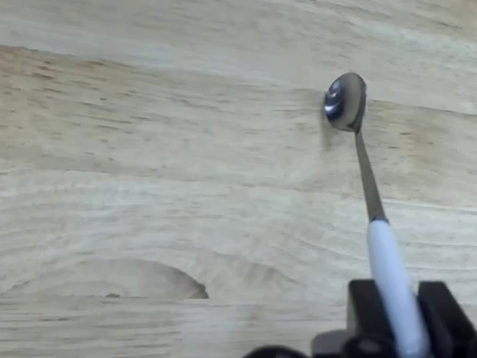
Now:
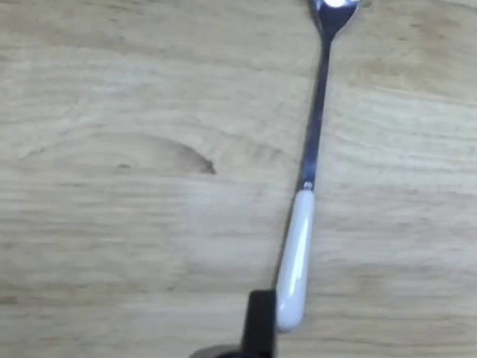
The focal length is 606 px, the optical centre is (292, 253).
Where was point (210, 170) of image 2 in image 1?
[202, 295]
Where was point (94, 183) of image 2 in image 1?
[81, 316]
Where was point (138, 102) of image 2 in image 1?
[128, 226]
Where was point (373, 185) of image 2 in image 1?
hidden
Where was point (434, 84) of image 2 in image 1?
[426, 193]
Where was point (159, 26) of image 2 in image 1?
[149, 145]
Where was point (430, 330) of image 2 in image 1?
out of view
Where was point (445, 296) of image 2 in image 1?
out of view
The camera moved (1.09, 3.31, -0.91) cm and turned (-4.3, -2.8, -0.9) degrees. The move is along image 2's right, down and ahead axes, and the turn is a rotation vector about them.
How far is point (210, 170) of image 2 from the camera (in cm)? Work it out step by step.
Same point in image 1: (202, 295)
Lens distortion: small
With the camera's turn undone = (202, 295) rotated by (4.3, 2.8, 0.9) degrees = (232, 248)
Parallax in y = 248 - 170 = 78 px
Pixels from centre = 248 - 253 = -5 px
Depth = (focal length * move down - pixels from centre * move ahead) / parallax = (606 * 3.31 - (-5) * (-0.91)) / 78 = (2005.86 - 4.55) / 78 = 2001.31 / 78 = 25.7 cm
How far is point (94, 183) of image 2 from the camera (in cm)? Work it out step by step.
Same point in image 1: (81, 316)
Lens distortion: small
With the camera's turn undone = (81, 316) rotated by (4.3, 2.8, 0.9) degrees = (114, 267)
Parallax in y = 267 - 183 = 84 px
Pixels from centre = 267 - 253 = 14 px
Depth = (focal length * move down - pixels from centre * move ahead) / parallax = (606 * 3.31 - 14 * (-0.91)) / 84 = (2005.86 - (-12.74)) / 84 = 2018.6 / 84 = 24.0 cm
